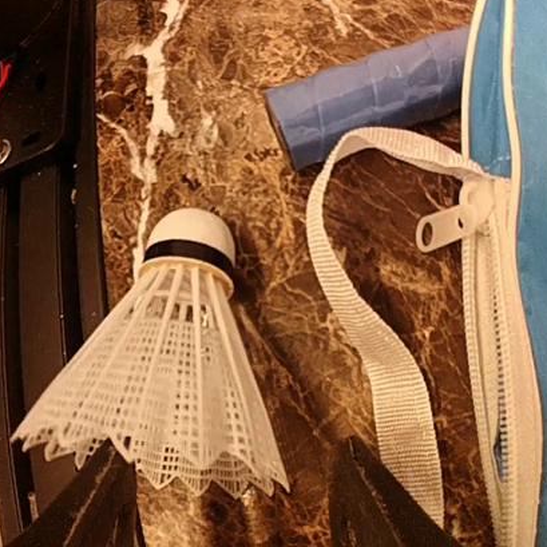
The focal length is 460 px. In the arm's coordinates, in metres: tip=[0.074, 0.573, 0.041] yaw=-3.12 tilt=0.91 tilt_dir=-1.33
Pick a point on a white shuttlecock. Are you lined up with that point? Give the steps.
White shuttlecock: pixel (158, 383)
Spot straight below the gripper: (246, 456)
Error right in the picture ~ -0.021 m
Error up in the picture ~ 0.018 m
Picture right, in the arm's axes = (cos(yaw), sin(yaw)) = (cos(-3.12), sin(-3.12)) = (-1.000, -0.022)
Picture up, in the arm's axes = (-sin(yaw), cos(yaw)) = (0.022, -1.000)
Move = error right * picture right + error up * picture up = -0.021 * (-1.000, -0.022) + 0.018 * (0.022, -1.000) = (0.021, -0.018) m
Goal = tip + move = (0.074, 0.573) + (0.021, -0.018) = (0.095, 0.555) m
Length of the move = sqrt(0.021**2 + (-0.018)**2) = 0.028 m
Lined up (within 0.02 m)? 0.028 >= 0.02, so no
